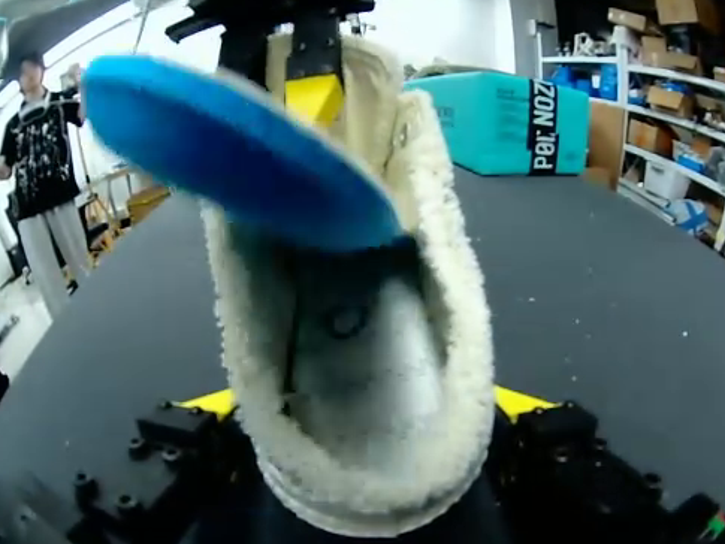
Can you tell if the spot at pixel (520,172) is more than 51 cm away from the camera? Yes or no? No
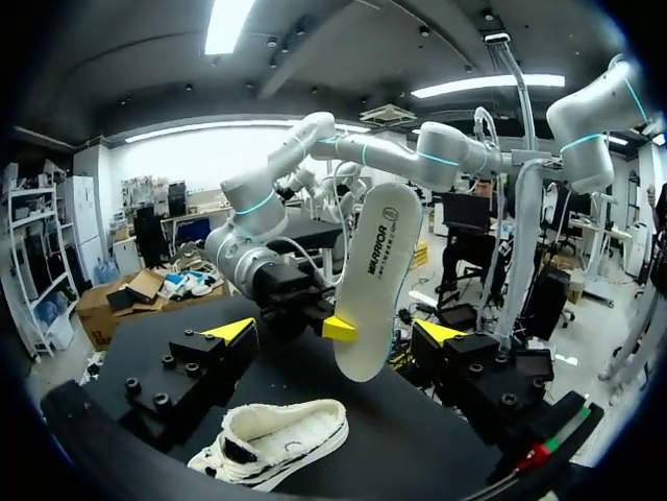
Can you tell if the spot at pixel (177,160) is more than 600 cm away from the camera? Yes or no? No
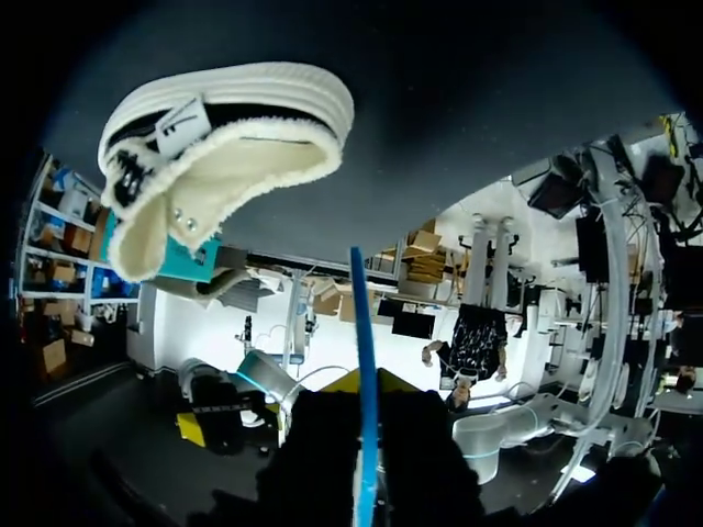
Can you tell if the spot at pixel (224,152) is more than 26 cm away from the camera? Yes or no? No
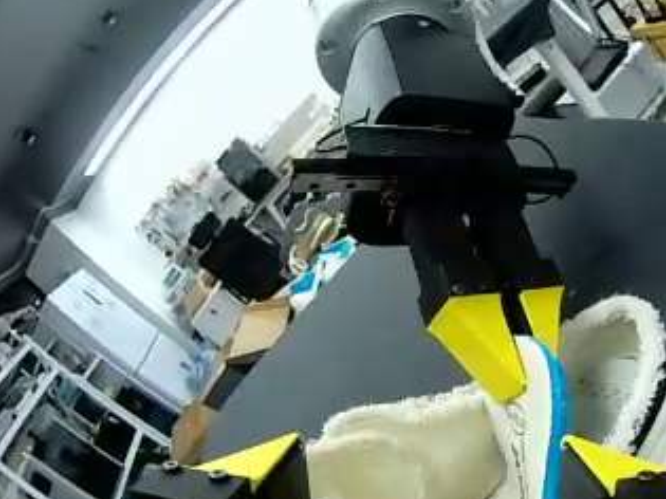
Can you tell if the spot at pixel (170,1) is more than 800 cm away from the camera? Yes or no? No
